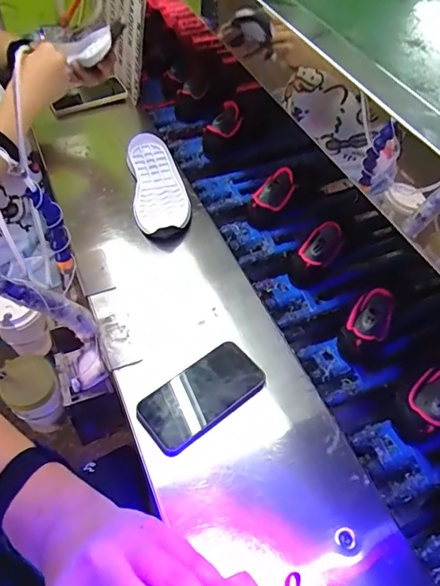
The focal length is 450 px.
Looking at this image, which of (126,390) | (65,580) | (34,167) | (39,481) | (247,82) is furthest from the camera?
(247,82)

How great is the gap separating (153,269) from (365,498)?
44.2cm

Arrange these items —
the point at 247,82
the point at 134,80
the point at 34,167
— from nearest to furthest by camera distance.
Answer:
the point at 34,167
the point at 134,80
the point at 247,82

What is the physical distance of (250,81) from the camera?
1.152m

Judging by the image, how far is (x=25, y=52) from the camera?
688mm

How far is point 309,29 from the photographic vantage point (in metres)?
1.552

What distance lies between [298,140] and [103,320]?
2.064 feet

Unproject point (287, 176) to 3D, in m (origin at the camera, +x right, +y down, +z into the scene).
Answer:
(0.120, -0.209, 0.817)

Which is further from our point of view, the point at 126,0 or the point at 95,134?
the point at 95,134

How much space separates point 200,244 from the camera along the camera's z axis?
0.776 metres

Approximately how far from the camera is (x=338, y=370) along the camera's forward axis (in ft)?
2.221

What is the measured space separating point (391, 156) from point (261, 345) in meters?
0.639

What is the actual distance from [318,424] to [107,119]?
0.838 metres

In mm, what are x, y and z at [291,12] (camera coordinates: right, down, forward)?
(227, -893, 1458)

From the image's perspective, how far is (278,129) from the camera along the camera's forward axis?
1002 mm

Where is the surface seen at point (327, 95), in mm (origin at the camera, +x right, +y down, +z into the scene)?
(237, -437, 1015)

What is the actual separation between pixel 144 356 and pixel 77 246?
27.2 centimetres

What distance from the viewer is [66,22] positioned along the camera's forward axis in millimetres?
1110

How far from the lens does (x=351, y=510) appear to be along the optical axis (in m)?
0.544

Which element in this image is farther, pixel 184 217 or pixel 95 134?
pixel 95 134

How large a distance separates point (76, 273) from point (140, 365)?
20.3 cm

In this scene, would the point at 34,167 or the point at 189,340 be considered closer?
the point at 189,340

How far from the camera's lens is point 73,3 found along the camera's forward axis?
106.3 cm
